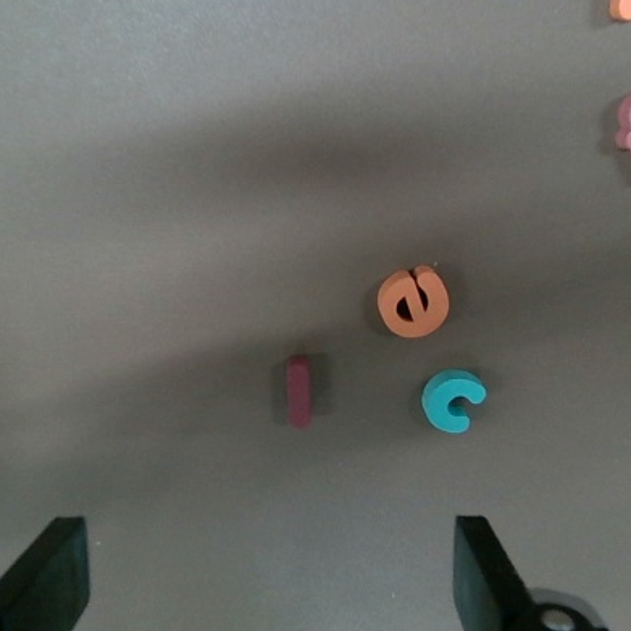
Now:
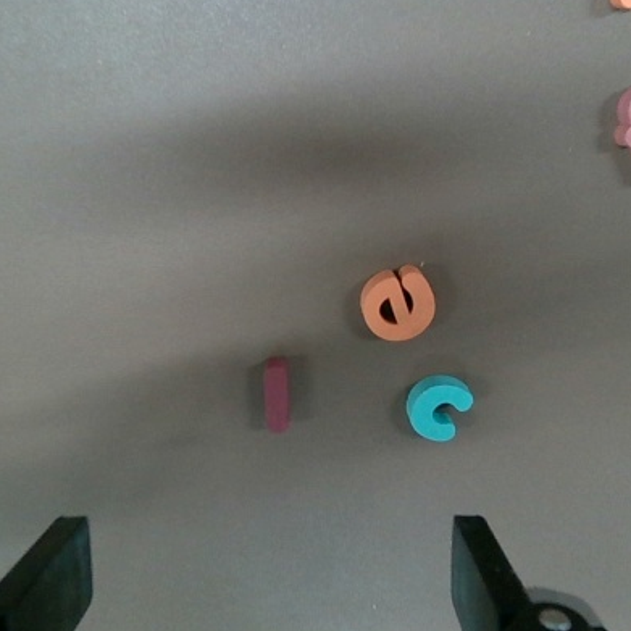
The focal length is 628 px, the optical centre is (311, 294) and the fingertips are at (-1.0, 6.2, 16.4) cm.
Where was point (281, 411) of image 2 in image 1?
[303, 407]
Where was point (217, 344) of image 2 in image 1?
[241, 343]
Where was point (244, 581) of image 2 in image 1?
[268, 572]
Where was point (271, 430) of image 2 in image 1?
[294, 425]
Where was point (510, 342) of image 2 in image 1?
[521, 337]
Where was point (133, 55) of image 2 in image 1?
[162, 72]
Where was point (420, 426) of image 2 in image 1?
[436, 419]
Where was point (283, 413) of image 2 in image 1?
[305, 409]
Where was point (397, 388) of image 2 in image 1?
[414, 382]
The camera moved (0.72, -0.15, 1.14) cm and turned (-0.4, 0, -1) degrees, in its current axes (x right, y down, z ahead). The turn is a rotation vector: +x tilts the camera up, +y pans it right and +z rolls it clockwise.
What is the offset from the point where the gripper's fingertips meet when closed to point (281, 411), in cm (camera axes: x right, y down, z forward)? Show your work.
Same point in image 1: (303, 407)
Lens distortion: small
Corrected for the turn = (303, 407) rotated by (0.4, 0, 1) degrees = (301, 402)
Shift in x = 301 - 281 = 20 px
Pixels from centre = 301 - 311 = -10 px
Depth = (focal length * move right - pixels from centre * move ahead) / shift = (628 * 0.72 - (-10) * 1.14) / 20 = (452.16 - (-11.4)) / 20 = 463.56 / 20 = 23.2 cm
Right of the camera = (x - centre x) * depth / focal length = (281 - 311) * 23.2 / 628 = -1.1 cm
Down from the camera = (y - centre y) * depth / focal length = (411 - 294) * 23.2 / 628 = 4.3 cm
From the fingertips = (right, down, depth) - fingertips = (-1.1, 4.3, 23.2) - (-1.0, 6.2, 16.4) = (-0.1, -1.9, 6.8) cm
If I closed now, would that point be between the fingertips? no
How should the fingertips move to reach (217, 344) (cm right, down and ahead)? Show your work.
Same point in image 1: (241, 343)
Lens distortion: small
Corrected for the turn = (241, 343) rotated by (0.4, 0, 1) degrees = (240, 337)
Shift in x = 240 - 217 = 23 px
Pixels from centre = 240 - 311 = -71 px
Depth = (focal length * move right - pixels from centre * move ahead) / shift = (628 * 0.72 - (-71) * 1.14) / 23 = (452.16 - (-80.94)) / 23 = 533.1 / 23 = 23.2 cm
Right of the camera = (x - centre x) * depth / focal length = (217 - 311) * 23.2 / 628 = -3.5 cm
Down from the camera = (y - centre y) * depth / focal length = (344 - 294) * 23.2 / 628 = 1.8 cm
From the fingertips = (right, down, depth) - fingertips = (-3.5, 1.8, 23.2) - (-1.0, 6.2, 16.4) = (-2.5, -4.4, 6.8) cm
If I closed now, would that point be between the fingertips? no
